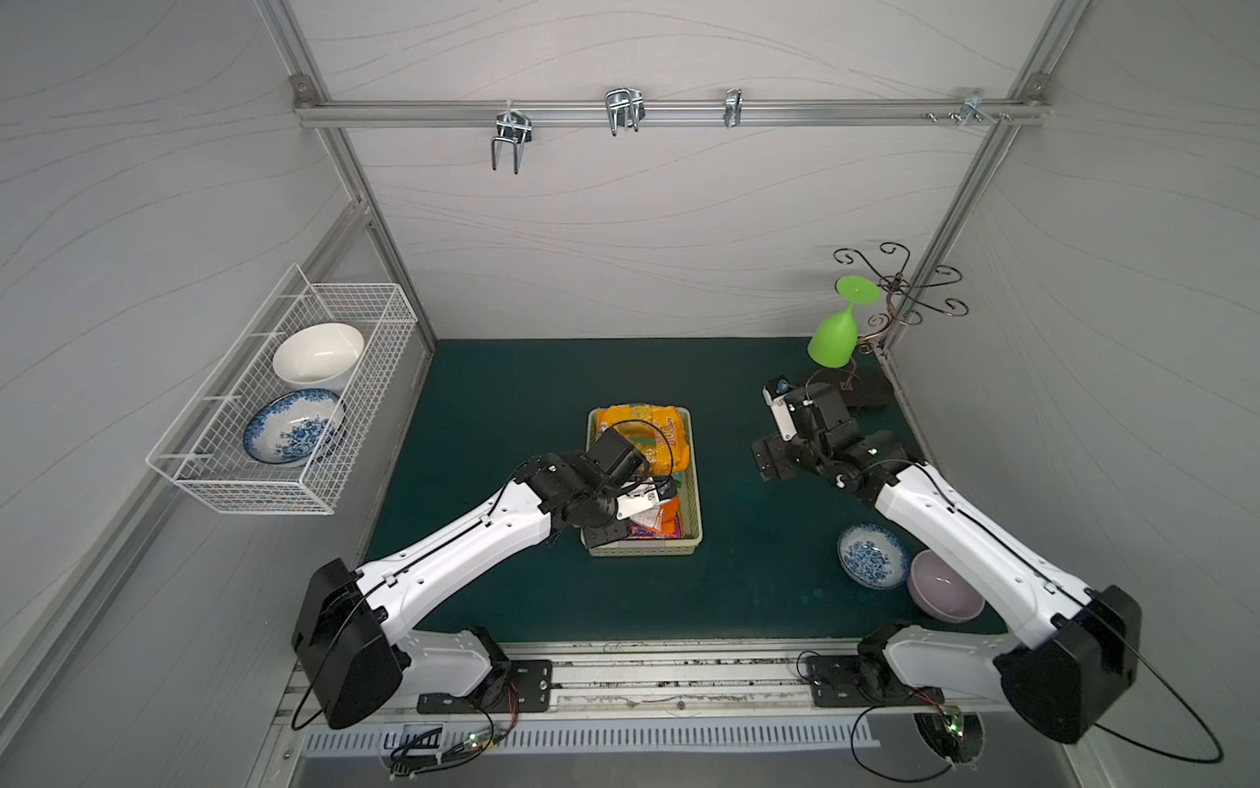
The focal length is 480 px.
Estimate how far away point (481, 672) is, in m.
0.619
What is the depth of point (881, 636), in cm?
68.0
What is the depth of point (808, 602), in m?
0.837
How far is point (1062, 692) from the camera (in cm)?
40.2
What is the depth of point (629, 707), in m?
0.732
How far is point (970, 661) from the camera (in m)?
0.520
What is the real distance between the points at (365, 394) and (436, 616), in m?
0.355
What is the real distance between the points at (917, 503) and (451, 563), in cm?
47.4
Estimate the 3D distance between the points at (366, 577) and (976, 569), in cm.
56.9
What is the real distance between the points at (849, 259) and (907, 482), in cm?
55.8
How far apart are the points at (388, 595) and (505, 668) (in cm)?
33.5
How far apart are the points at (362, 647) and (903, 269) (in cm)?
101.7
